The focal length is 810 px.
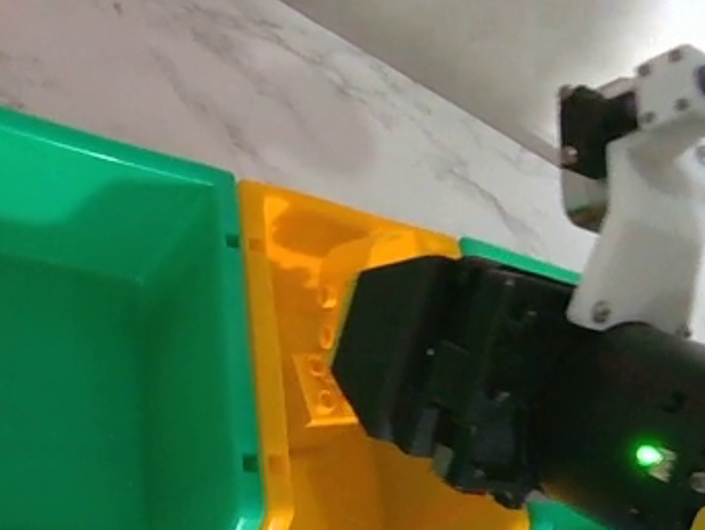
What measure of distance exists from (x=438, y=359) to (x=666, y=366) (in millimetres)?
60

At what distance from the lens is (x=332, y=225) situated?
35.5cm

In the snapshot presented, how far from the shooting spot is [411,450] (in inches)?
9.51

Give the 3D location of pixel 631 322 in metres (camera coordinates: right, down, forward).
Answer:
(0.076, 0.016, 0.229)

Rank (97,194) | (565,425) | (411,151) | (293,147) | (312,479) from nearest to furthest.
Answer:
1. (565,425)
2. (97,194)
3. (312,479)
4. (293,147)
5. (411,151)

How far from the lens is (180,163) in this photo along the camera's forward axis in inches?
12.36

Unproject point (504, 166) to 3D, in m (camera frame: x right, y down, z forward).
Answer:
(0.111, -0.073, 0.616)

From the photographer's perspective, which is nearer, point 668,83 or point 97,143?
point 668,83

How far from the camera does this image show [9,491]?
0.934ft

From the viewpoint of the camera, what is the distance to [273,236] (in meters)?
0.351

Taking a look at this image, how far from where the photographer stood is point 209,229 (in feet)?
1.042

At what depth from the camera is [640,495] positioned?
0.198m

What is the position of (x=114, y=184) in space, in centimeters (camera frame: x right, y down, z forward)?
(-9.3, -3.1, 30.8)

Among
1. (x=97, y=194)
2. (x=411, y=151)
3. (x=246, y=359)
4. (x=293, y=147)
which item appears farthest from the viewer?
(x=411, y=151)

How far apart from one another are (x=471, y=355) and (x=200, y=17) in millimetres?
350

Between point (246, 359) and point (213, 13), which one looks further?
point (213, 13)

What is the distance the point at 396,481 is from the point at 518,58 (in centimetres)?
36.4

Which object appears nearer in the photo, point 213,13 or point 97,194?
point 97,194

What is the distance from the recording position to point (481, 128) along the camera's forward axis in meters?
0.622

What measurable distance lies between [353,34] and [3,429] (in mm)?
408

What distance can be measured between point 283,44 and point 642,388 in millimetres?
388

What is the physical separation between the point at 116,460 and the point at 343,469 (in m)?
0.113

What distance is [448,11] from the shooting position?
23.19 inches
